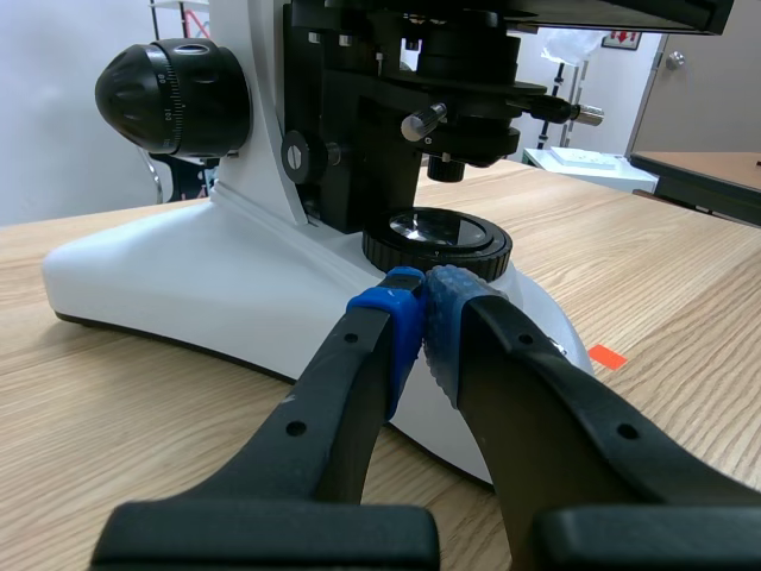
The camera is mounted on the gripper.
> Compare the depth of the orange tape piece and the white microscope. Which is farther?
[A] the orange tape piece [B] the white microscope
A
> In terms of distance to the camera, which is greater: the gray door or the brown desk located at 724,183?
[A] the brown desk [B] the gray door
B
